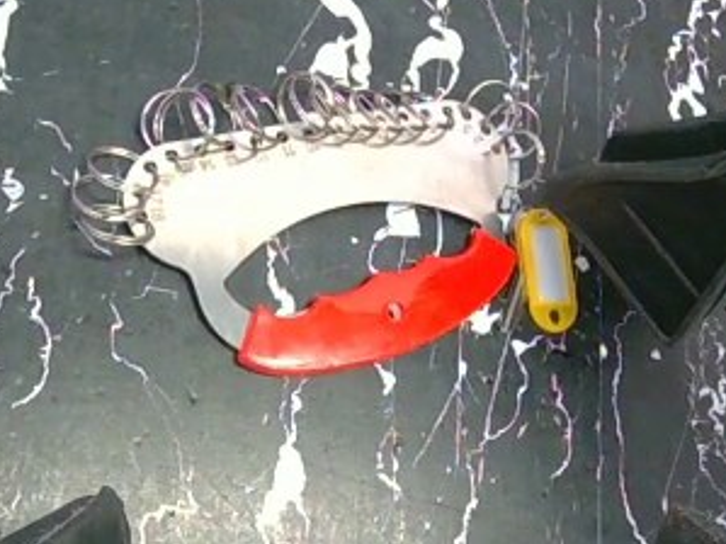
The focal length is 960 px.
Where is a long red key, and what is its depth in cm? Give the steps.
Location: (379, 314)
Edge pixels: (367, 281), (394, 359)
Size in pixels = sqrt((394 - 367)^2 + (359 - 281)^2) = 83 px
Actual size: about 2.9 cm
Distance = focal length * actual size / size in pixels = 960 * 2.9 / 83 = 33.5 cm
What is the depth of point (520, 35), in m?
0.390
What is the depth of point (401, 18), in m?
0.365
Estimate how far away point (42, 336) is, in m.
0.286
